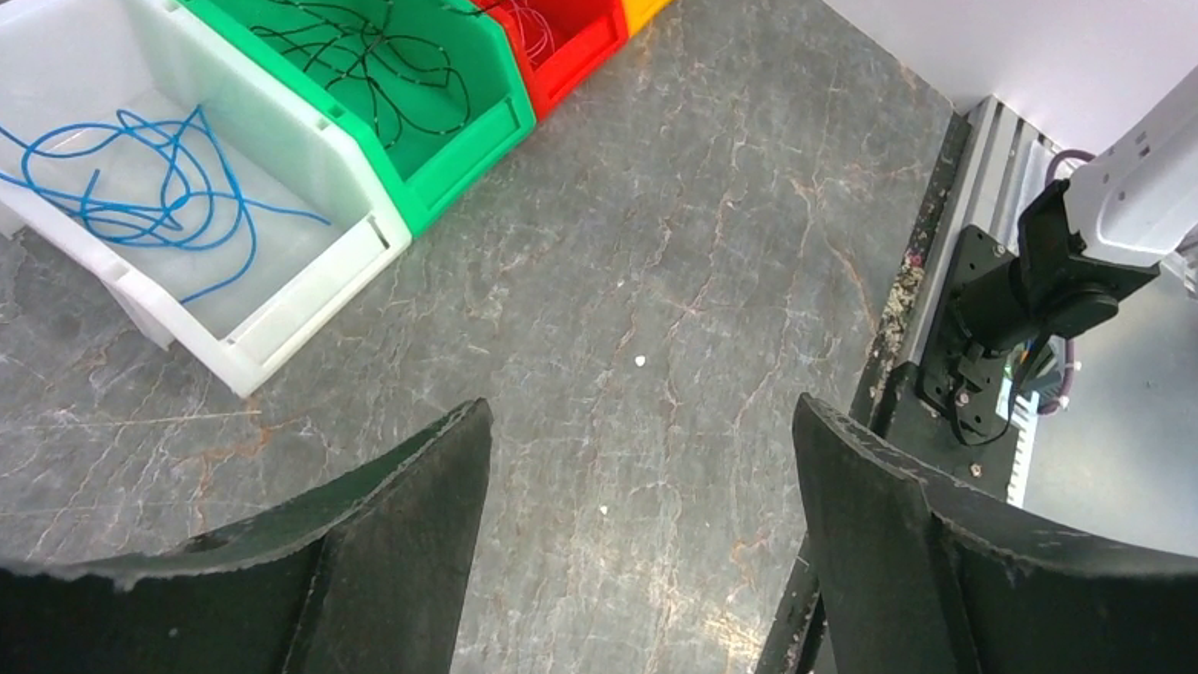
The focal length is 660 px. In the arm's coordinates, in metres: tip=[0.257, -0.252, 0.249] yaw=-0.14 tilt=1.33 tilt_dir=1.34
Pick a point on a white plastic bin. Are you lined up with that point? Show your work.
White plastic bin: at (101, 49)
Going straight down, the gripper lands at: (496, 548)
Gap right in the picture ≈ -0.223 m
Gap up in the picture ≈ 0.222 m
Picture right, in the arm's axes = (cos(yaw), sin(yaw)) = (cos(-0.14), sin(-0.14)) = (0.990, -0.140)
Picture up, in the arm's axes = (-sin(yaw), cos(yaw)) = (0.140, 0.990)
Move = gap right · picture right + gap up · picture up = -0.223 · (0.990, -0.140) + 0.222 · (0.140, 0.990) = (-0.190, 0.251) m
New position = tip + move = (0.257, -0.252) + (-0.190, 0.251) = (0.067, -0.001) m
Distance to move = √((-0.190)² + 0.251²) = 0.315 m
Lined up (within 0.02 m)? 0.315 ≥ 0.02, so no
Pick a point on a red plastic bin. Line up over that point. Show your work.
Red plastic bin: at (552, 0)
Going straight down, the gripper lands at: (496, 548)
Gap right in the picture ≈ 0.001 m
Gap up in the picture ≈ 0.388 m
Picture right, in the arm's axes = (cos(yaw), sin(yaw)) = (cos(-0.14), sin(-0.14)) = (0.990, -0.140)
Picture up, in the arm's axes = (-sin(yaw), cos(yaw)) = (0.140, 0.990)
Move = gap right · picture right + gap up · picture up = 0.001 · (0.990, -0.140) + 0.388 · (0.140, 0.990) = (0.055, 0.384) m
New position = tip + move = (0.257, -0.252) + (0.055, 0.384) = (0.312, 0.132) m
Distance to move = √(0.055² + 0.384²) = 0.388 m
Lined up already (within 0.02 m)? 0.388 ≥ 0.02, so no
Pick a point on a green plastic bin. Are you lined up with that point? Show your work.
Green plastic bin: at (448, 85)
Going straight down, the gripper lands at: (496, 548)
Gap right in the picture ≈ -0.061 m
Gap up in the picture ≈ 0.285 m
Picture right, in the arm's axes = (cos(yaw), sin(yaw)) = (cos(-0.14), sin(-0.14)) = (0.990, -0.140)
Picture up, in the arm's axes = (-sin(yaw), cos(yaw)) = (0.140, 0.990)
Move = gap right · picture right + gap up · picture up = -0.061 · (0.990, -0.140) + 0.285 · (0.140, 0.990) = (-0.020, 0.291) m
New position = tip + move = (0.257, -0.252) + (-0.020, 0.291) = (0.237, 0.039) m
Distance to move = √((-0.020)² + 0.291²) = 0.292 m
Lined up (within 0.02 m)? 0.292 ≥ 0.02, so no
